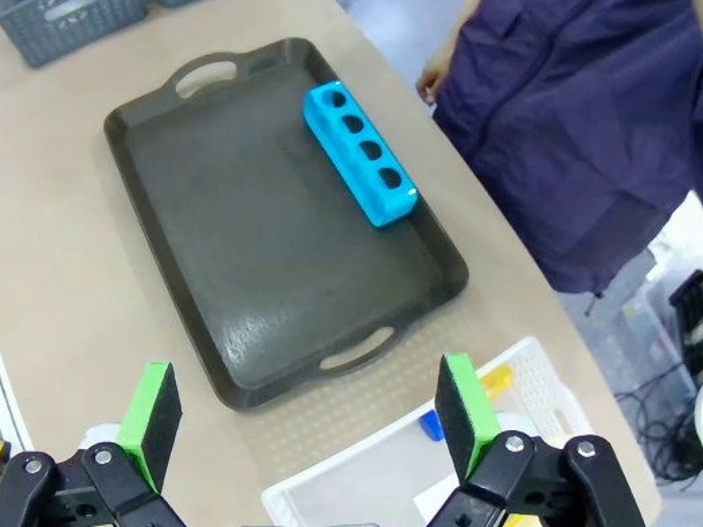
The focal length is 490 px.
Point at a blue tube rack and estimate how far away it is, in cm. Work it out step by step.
Position in the image: (362, 155)
Opposite edges: (317, 88), (401, 218)
Apparent size = √((401 - 317)² + (218 - 88)²) = 155 px
Real size ≈ 17.4 cm
Distance = focal length × real size / apparent size = 490 × 17.4 / 155 = 55.0 cm
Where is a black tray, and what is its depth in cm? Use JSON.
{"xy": [260, 249], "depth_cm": 52.3}
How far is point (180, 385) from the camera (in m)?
0.47
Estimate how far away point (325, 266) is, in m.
0.52
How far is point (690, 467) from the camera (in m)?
1.15
